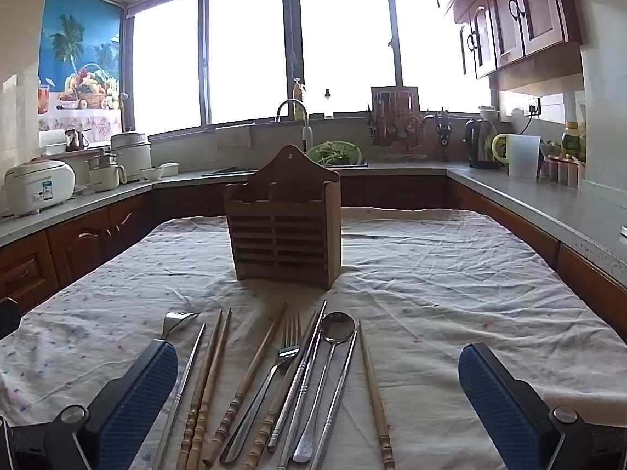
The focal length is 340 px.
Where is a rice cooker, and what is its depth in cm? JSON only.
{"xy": [33, 184], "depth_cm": 101.2}
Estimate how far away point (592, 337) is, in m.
0.250
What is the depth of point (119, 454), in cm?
6.3
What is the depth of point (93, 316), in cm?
37.4
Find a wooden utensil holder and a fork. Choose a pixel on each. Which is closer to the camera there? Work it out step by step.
Wooden utensil holder: at (283, 217), depth ≈ 43.2 cm
Fork: at (289, 348), depth ≈ 31.1 cm
Depths: 31.1 < 43.2
Answer: fork
